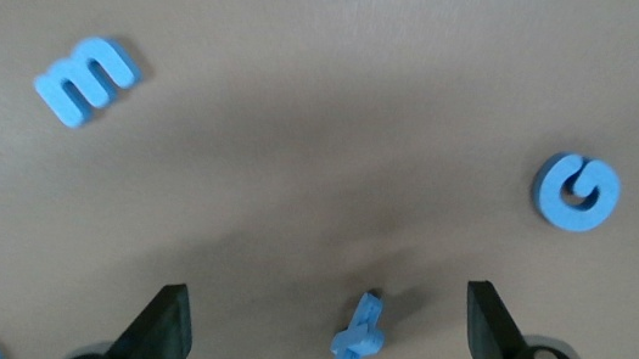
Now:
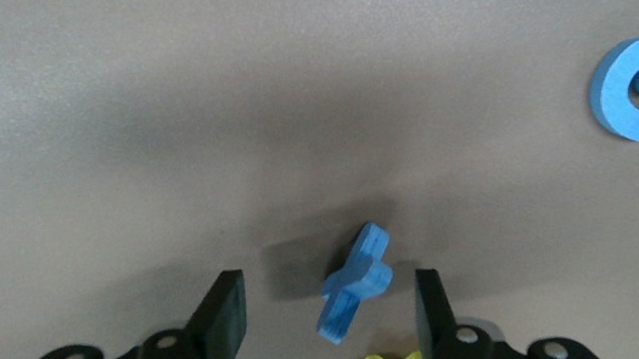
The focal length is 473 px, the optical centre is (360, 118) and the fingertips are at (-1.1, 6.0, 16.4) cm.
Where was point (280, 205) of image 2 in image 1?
[298, 280]
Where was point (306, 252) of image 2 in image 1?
[318, 316]
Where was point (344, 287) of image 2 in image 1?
[348, 346]
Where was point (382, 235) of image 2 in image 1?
[377, 304]
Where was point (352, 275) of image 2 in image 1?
[354, 336]
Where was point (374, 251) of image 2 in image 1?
[370, 317]
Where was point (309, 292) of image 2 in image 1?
[322, 348]
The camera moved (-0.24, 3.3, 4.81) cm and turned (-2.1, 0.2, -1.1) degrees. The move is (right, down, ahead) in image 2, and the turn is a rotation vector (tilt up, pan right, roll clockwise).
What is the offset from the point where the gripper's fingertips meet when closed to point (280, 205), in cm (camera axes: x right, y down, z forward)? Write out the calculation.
Same point in image 1: (298, 280)
Lens distortion: small
Corrected for the turn = (298, 280) rotated by (2.1, -0.2, 1.1) degrees = (294, 260)
Disparity in y = 260 - 205 = 55 px
Pixels from centre = 260 - 118 = 142 px
Depth = (focal length * move down - pixels from centre * move ahead) / disparity = (473 * 3.3 - 142 * 4.81) / 55 = (1560.9 - 683.02) / 55 = 877.88 / 55 = 16.0 cm
Right of the camera = (x - centre x) * depth / focal length = (280 - 360) * 16.0 / 473 = -2.7 cm
Down from the camera = (y - centre y) * depth / focal length = (205 - 118) * 16.0 / 473 = 2.9 cm
From the fingertips = (right, down, depth) - fingertips = (-2.7, 2.9, 16.0) - (-1.1, 6.0, 16.4) = (-1.6, -3.1, -0.4) cm
Between the fingers? no
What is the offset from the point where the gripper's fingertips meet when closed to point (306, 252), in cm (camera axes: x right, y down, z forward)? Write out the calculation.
Same point in image 1: (318, 316)
Lens distortion: small
Corrected for the turn = (318, 316) rotated by (2.1, -0.2, 1.1) degrees = (313, 295)
Disparity in y = 295 - 252 = 43 px
Pixels from centre = 295 - 118 = 177 px
Depth = (focal length * move down - pixels from centre * move ahead) / disparity = (473 * 3.3 - 177 * 4.81) / 43 = (1560.9 - 851.37) / 43 = 709.53 / 43 = 16.5 cm
Right of the camera = (x - centre x) * depth / focal length = (306 - 360) * 16.5 / 473 = -1.9 cm
Down from the camera = (y - centre y) * depth / focal length = (252 - 118) * 16.5 / 473 = 4.7 cm
From the fingertips = (right, down, depth) - fingertips = (-1.9, 4.7, 16.5) - (-1.1, 6.0, 16.4) = (-0.8, -1.3, 0.1) cm
Between the fingers? maybe
